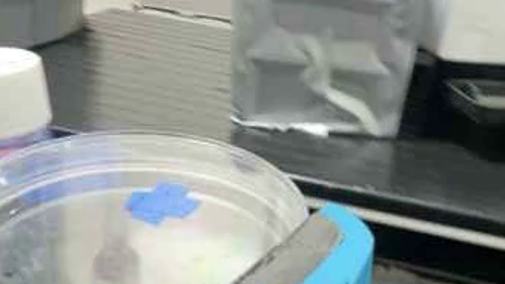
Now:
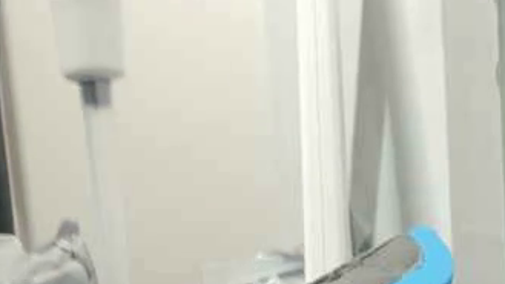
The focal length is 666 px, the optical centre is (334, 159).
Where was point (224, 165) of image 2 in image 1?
out of view
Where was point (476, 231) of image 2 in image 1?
out of view
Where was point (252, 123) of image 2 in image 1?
out of view
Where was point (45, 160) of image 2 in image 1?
out of view
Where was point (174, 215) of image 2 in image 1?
out of view
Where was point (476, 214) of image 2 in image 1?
out of view
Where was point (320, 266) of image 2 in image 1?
out of view
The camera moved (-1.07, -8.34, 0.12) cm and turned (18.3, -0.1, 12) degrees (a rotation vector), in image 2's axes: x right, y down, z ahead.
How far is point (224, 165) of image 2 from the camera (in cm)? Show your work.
Match in image 1: out of view, so can't triangulate
Estimated depth ≈ 110.1 cm
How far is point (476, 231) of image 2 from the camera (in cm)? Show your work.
Match in image 1: out of view, so can't triangulate
Estimated depth ≈ 35.2 cm
